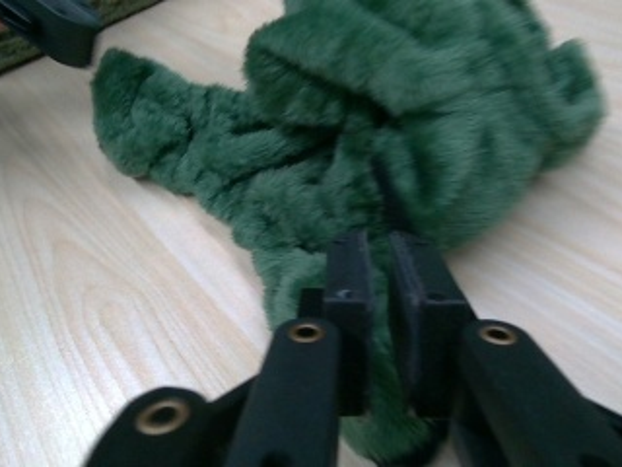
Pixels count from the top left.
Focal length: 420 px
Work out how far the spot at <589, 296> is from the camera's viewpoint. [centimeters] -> About 15.5 cm.
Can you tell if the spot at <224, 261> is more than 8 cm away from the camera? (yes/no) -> Yes.
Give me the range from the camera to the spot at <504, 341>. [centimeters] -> About 6.6 cm.
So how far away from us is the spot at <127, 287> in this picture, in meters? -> About 0.191 m.
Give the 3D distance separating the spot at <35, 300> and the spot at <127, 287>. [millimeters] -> About 42 mm.
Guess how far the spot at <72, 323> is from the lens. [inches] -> About 7.2 in.
